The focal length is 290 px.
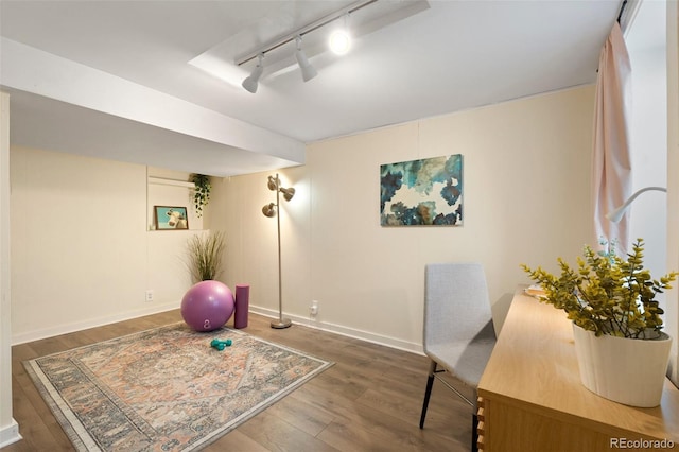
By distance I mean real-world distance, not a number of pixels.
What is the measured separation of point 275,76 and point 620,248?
2.26 meters

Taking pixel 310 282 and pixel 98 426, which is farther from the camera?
pixel 310 282

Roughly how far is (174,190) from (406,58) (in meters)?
4.12

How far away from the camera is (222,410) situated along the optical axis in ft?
6.40

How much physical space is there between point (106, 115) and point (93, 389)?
2018 mm

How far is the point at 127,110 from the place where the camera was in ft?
6.88

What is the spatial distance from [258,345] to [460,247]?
2.24m

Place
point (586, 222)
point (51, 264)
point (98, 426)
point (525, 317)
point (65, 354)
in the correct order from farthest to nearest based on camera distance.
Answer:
point (51, 264)
point (65, 354)
point (586, 222)
point (98, 426)
point (525, 317)

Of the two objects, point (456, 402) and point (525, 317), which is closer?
point (525, 317)

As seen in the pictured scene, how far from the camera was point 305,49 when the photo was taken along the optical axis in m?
1.75

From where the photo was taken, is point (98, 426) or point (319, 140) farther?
point (319, 140)

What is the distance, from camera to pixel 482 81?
6.98 ft

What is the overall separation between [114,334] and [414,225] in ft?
11.8

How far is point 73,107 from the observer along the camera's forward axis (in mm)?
1903

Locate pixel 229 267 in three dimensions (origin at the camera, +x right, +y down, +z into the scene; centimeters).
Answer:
(-177, 68, 466)

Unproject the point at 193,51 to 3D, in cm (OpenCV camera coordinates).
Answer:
(-88, -105, 174)

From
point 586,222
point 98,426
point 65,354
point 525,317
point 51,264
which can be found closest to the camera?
point 525,317

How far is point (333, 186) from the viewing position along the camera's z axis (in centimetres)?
343

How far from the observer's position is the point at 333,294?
344 cm

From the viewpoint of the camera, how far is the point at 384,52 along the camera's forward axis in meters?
1.76

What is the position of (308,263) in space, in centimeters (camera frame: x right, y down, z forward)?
(-40, 48, 367)

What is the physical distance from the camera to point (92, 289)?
12.0ft

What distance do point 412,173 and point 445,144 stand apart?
39 centimetres
